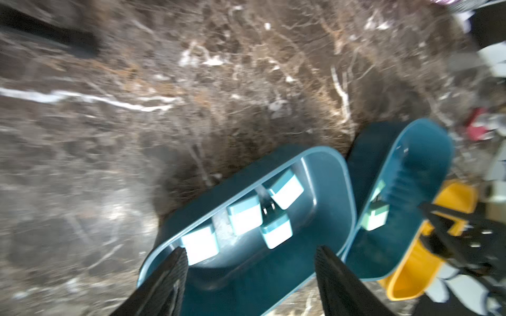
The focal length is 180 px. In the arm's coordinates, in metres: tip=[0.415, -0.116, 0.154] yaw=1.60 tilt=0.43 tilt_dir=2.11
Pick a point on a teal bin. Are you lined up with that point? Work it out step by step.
Teal bin: at (403, 154)
Spot straight below the gripper: (209, 170)
Error right in the image ≈ 0.347 m
Error up in the image ≈ -0.012 m (measured in the arm's xy plane; from this camera angle, the point appears above the landing spot)
Image right, in the arm's axes = (cos(yaw), sin(yaw)) = (cos(1.60), sin(1.60)) = (-0.029, 1.000)
Image up, in the arm's axes = (-sin(yaw), cos(yaw)) = (-1.000, -0.029)
Move = error right × image right + error up × image up = 0.347 × (-0.029, 1.000) + (-0.012) × (-1.000, -0.029) = (0.002, 0.347) m
Target = tip + move = (0.415, -0.116) + (0.002, 0.347) = (0.417, 0.231) m
Distance to move = √(0.002² + 0.347²) = 0.347 m
Lined up (within 0.02 m)? 0.347 ≥ 0.02, so no
